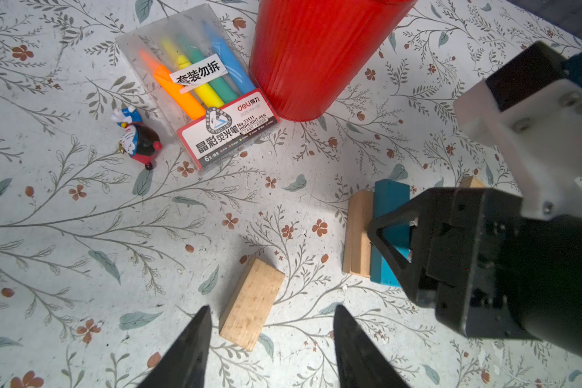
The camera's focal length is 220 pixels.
Looking at the image, the blue block located at (391, 191) is positioned relative to the red pencil cup located at (317, 39) in this vertical direction: down.
The direction the blue block located at (391, 191) must move sideways to be horizontally centred in the image is left.
Compared with the red pencil cup located at (317, 39), the jaws are further to the left in the image.
